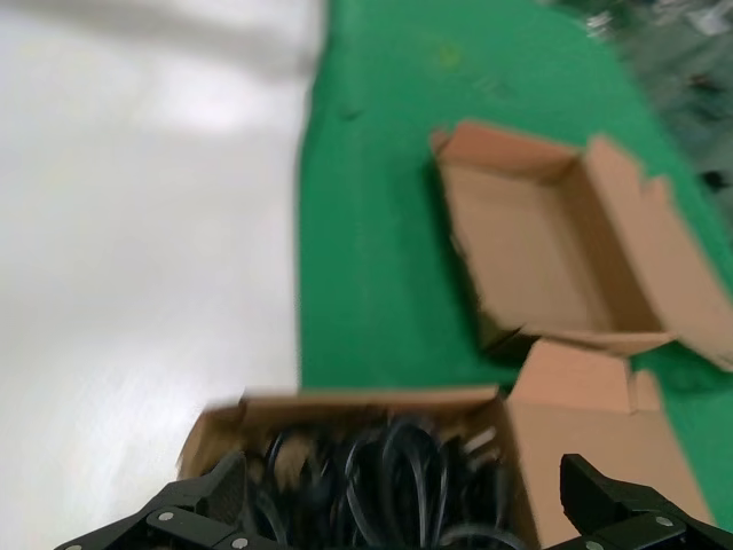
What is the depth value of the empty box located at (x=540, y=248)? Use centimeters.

50.6 centimeters

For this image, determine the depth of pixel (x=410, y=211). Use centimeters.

46.5 centimeters

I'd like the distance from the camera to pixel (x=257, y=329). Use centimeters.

34.3 centimeters

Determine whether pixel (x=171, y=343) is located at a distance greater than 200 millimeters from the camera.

Yep

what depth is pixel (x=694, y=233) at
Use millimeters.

644 millimeters

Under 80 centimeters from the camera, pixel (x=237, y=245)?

Yep

